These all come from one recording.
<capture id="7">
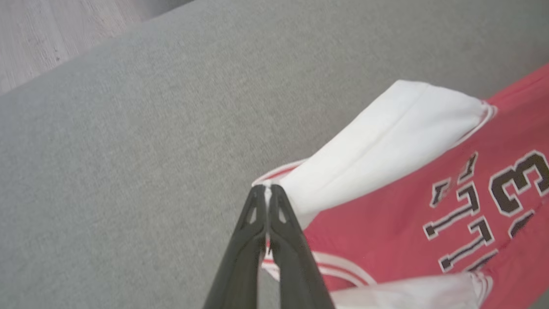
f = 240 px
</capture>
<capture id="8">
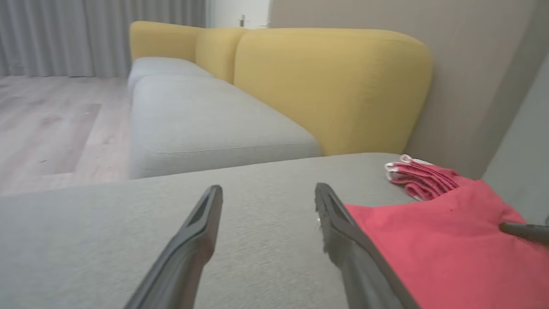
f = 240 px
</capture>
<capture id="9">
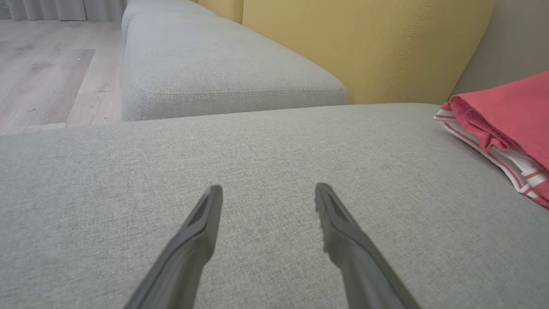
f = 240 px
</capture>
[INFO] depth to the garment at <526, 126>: 28.3 cm.
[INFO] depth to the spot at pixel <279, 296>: 12.6 cm.
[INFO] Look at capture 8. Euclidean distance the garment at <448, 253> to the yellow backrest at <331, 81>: 67.0 cm.
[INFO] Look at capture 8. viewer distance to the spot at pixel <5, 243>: 22.6 cm.
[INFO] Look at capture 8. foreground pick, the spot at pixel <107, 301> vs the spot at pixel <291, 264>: The spot at pixel <107, 301>.
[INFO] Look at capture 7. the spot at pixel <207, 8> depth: 28.0 cm.
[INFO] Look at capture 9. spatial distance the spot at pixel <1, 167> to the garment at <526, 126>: 54.3 cm.
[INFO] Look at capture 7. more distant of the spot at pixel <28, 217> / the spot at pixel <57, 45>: The spot at pixel <57, 45>.
